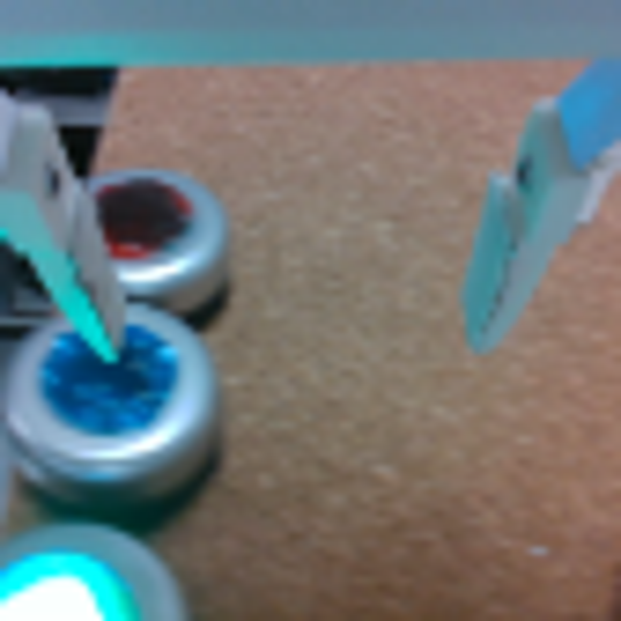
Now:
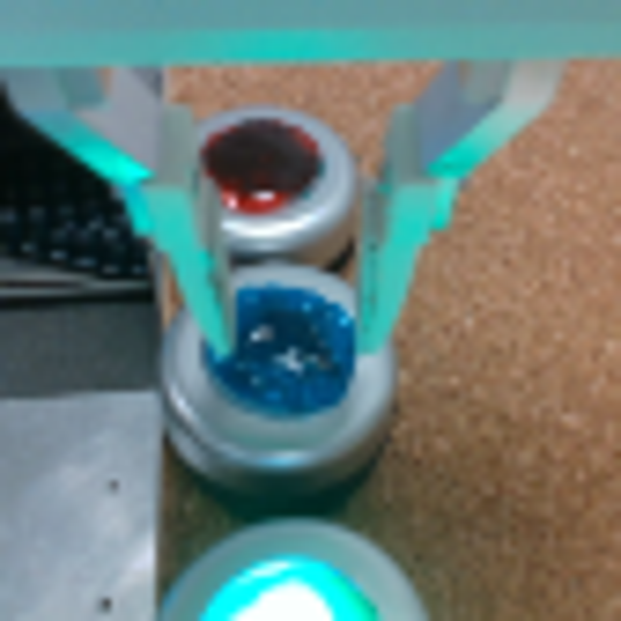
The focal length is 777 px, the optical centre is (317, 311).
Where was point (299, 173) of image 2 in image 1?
[166, 228]
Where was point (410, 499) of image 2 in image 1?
[224, 525]
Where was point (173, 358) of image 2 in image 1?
[13, 375]
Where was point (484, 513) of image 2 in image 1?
[287, 545]
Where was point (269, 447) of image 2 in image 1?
[80, 459]
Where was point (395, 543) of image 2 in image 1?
[200, 563]
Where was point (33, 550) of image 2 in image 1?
out of view
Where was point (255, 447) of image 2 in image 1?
[67, 458]
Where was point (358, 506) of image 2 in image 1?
[175, 527]
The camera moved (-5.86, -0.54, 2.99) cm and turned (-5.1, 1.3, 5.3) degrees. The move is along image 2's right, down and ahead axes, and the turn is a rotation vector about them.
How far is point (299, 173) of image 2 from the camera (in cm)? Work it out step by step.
In image 1: (166, 228)
Lens distortion: small
Without the rotation = (166, 228) rotated by (5.1, -1.3, -5.3) degrees = (135, 172)
Shift in x = 135 - 299 = -164 px
Pixels from centre = 135 - 317 = -182 px
Depth = (focal length * move right - pixels from centre * move ahead) / shift = (777 * (-5.86) - (-182) * 2.99) / (-164) = (-4553.22 - (-544.18)) / (-164) = -4009.04 / (-164) = 24.4 cm
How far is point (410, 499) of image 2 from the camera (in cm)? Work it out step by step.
In image 1: (224, 525)
Lens distortion: small
Without the rotation = (224, 525) rotated by (5.1, -1.3, -5.3) degrees = (225, 461)
Shift in x = 225 - 410 = -185 px
Pixels from centre = 225 - 317 = -92 px
Depth = (focal length * move right - pixels from centre * move ahead) / shift = (777 * (-5.86) - (-92) * 2.99) / (-185) = (-4553.22 - (-275.08)) / (-185) = -4278.14 / (-185) = 23.1 cm
